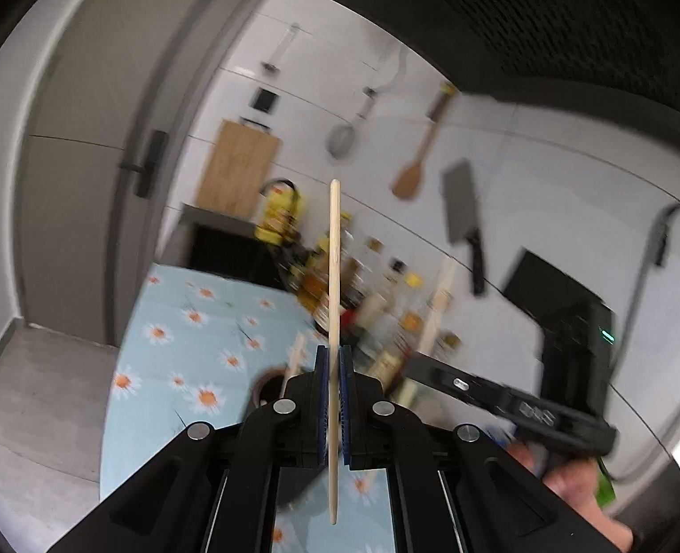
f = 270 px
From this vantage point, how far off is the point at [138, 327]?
I'd say 383 mm.

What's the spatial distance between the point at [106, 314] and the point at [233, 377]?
Just about 1186 mm.

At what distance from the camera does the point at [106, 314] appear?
Around 1016 mm.

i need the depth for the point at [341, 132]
About 954 mm.

